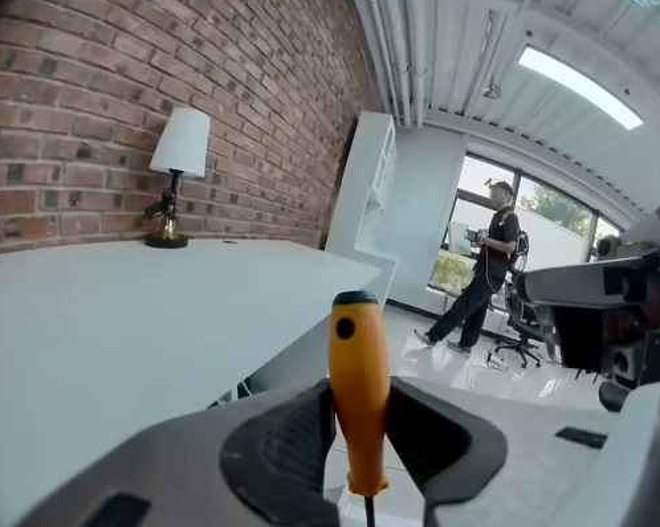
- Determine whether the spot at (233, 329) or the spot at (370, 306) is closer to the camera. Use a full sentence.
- Between the spot at (370, 306) and the spot at (233, 329), the nearer to the camera turns out to be the spot at (370, 306).
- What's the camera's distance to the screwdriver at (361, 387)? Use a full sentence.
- Looking through the camera, the screwdriver at (361, 387) is about 7.6 cm away.
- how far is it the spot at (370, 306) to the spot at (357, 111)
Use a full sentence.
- Going straight from the spot at (370, 306) to the spot at (357, 111) covers 207.6 cm.
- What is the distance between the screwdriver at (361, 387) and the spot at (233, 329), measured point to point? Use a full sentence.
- The spot at (233, 329) lies at a distance from the screwdriver at (361, 387) of about 23.2 cm.
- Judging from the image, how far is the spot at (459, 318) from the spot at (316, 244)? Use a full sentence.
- The spot at (459, 318) and the spot at (316, 244) sit about 154.9 cm from each other.
